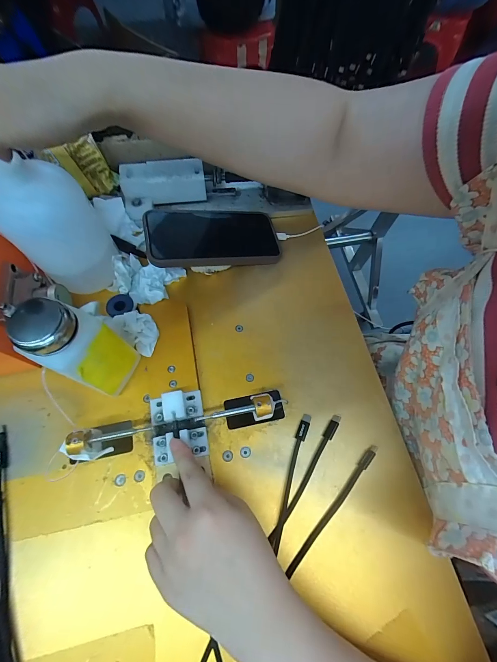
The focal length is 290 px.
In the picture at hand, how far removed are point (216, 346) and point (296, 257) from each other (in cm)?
15.4

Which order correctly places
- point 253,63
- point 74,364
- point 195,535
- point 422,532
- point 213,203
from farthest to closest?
point 253,63 → point 213,203 → point 422,532 → point 74,364 → point 195,535

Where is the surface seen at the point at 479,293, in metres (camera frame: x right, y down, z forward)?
(0.173, -0.028, 0.215)

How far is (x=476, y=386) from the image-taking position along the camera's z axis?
0.193 metres

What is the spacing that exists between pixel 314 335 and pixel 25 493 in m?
0.327

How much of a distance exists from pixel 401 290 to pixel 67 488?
107.5cm

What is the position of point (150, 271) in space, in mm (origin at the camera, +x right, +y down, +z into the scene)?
(-116, -70, 340)

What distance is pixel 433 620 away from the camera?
0.238 meters

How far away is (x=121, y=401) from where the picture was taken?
30.1 cm

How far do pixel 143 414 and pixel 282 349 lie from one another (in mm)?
164

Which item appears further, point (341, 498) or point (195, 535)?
point (341, 498)

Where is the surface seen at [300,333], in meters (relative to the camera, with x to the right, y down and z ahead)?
(0.061, 0.003, 0.336)

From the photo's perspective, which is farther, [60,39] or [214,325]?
[60,39]

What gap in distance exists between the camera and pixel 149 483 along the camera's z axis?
272 mm

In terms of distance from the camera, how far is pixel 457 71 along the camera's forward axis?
19.6 centimetres

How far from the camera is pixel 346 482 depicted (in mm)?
276

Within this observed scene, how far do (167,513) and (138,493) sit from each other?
0.254 feet

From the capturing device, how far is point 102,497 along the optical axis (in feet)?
0.881

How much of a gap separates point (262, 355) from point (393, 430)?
0.154 m

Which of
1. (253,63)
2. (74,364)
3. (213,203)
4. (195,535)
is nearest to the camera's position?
(195,535)

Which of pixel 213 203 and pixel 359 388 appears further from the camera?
pixel 213 203

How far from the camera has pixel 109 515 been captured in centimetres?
26.2

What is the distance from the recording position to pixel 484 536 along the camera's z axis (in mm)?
176
